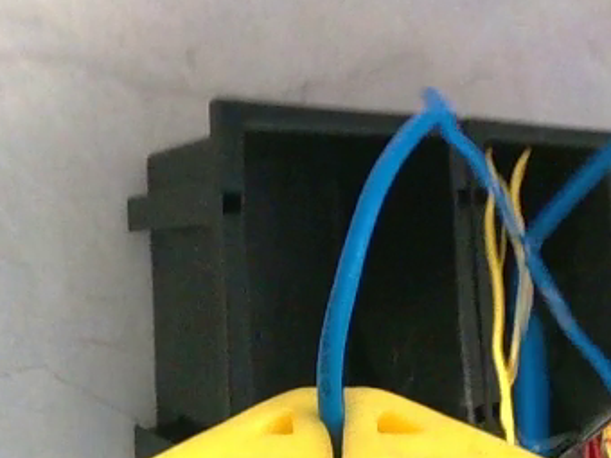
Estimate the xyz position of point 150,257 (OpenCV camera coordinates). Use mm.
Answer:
(-64, 11, 296)

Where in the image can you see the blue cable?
(356, 266)

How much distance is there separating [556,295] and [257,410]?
335mm

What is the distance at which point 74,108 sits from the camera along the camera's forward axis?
28.0cm

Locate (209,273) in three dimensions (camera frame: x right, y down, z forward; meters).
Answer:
(-0.033, 0.015, 0.247)

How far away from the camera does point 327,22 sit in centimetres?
35.7

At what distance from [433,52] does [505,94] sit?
67mm

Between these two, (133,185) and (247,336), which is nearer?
(247,336)

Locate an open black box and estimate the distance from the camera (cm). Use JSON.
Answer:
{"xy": [189, 266], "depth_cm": 26.1}

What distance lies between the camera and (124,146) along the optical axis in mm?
291

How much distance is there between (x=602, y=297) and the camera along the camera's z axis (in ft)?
1.209

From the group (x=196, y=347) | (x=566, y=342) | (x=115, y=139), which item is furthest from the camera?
(x=566, y=342)

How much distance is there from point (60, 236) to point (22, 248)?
0.014 meters

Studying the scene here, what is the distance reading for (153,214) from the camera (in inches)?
10.70

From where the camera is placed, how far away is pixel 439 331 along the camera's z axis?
300 millimetres

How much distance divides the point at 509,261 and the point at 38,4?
0.727 feet

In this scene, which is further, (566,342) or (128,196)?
(566,342)

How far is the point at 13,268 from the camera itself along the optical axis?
10.42 inches

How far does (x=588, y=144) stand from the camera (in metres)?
0.352
